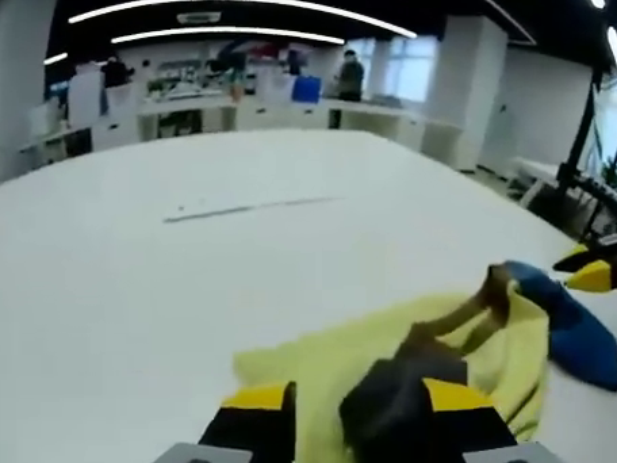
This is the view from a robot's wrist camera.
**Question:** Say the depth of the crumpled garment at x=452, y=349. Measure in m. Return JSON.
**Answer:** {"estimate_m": 0.2}

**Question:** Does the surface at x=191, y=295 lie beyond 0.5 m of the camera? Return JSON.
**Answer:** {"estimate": false}

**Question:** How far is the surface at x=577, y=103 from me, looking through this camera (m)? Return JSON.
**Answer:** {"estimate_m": 2.3}

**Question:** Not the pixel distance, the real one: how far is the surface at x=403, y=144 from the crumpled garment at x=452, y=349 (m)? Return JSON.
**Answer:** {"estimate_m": 3.0}

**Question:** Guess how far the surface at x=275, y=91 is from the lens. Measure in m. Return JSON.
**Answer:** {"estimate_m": 2.2}

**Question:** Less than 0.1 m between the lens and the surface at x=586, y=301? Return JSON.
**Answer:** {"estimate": false}

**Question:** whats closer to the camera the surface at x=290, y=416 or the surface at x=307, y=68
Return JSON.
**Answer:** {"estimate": "surface at x=290, y=416"}

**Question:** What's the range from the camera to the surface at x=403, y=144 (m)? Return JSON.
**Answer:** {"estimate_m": 2.8}

